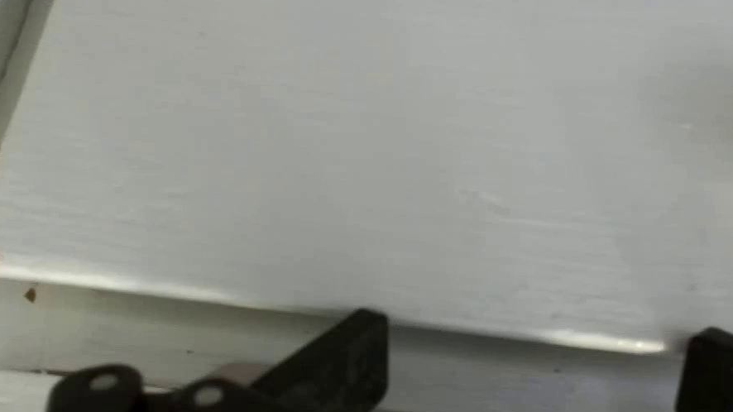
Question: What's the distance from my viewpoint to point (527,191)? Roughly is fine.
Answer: 15 cm.

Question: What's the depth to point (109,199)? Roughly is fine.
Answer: 15 cm.

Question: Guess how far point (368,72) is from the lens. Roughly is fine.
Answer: 16 cm.

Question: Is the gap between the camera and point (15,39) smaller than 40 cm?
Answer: Yes.

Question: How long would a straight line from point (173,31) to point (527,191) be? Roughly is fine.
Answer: 10 cm.

